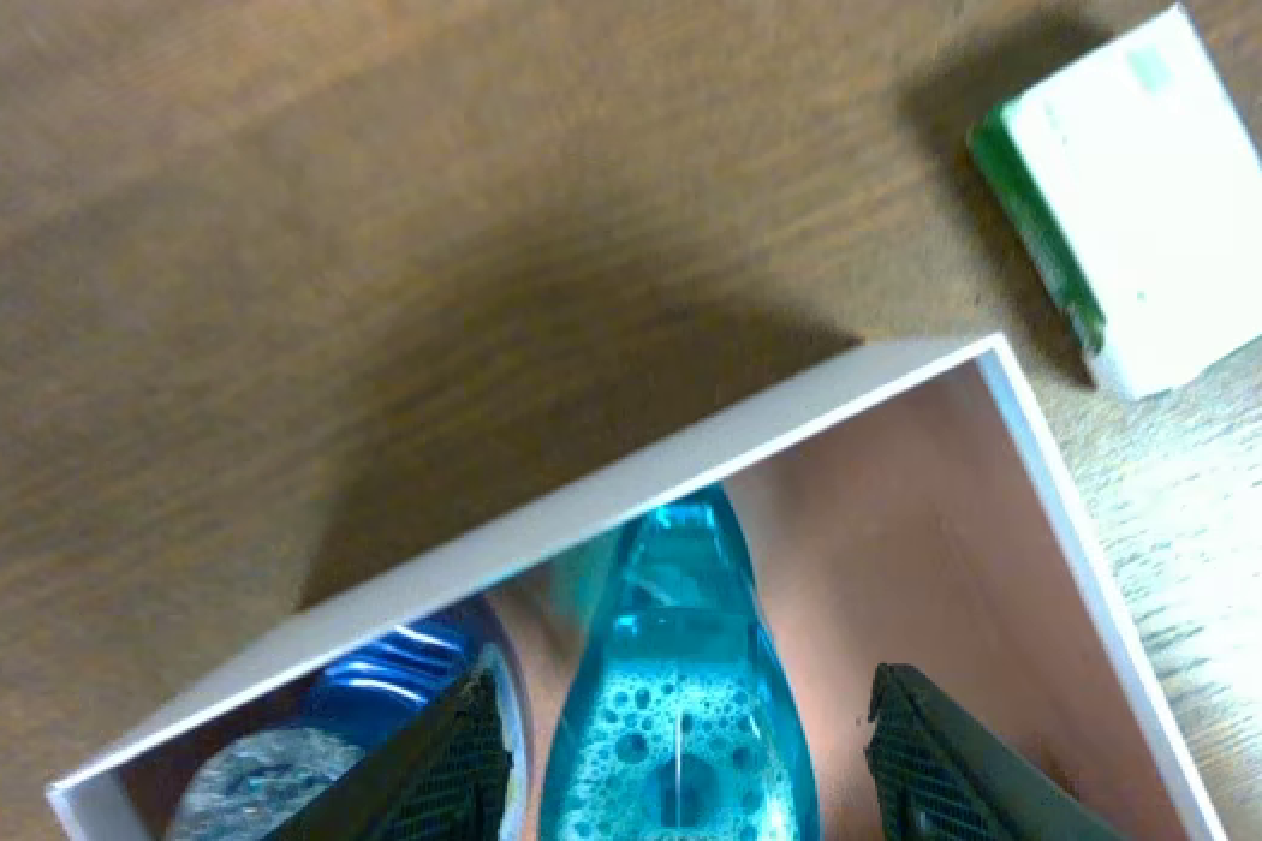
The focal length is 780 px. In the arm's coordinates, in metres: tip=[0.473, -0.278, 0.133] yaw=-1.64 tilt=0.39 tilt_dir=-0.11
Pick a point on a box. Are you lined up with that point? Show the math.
Box: at (890, 469)
Where the gripper would land: (685, 517)
Gap right in the picture ≈ 0.060 m
Gap up in the picture ≈ 0.015 m
Picture right, in the arm's axes = (cos(yaw), sin(yaw)) = (cos(-1.64), sin(-1.64)) = (-0.069, -0.998)
Picture up, in the arm's axes = (-sin(yaw), cos(yaw)) = (0.998, -0.069)
Move = gap right × picture right + gap up × picture up = 0.060 × (-0.069, -0.998) + 0.015 × (0.998, -0.069) = (0.011, -0.061) m
Goal = tip + move = (0.473, -0.278) + (0.011, -0.061) = (0.484, -0.339) m
Distance to move = √(0.011² + (-0.061)²) = 0.062 m
Lined up (within 0.02 m)? 0.062 ≥ 0.02, so no
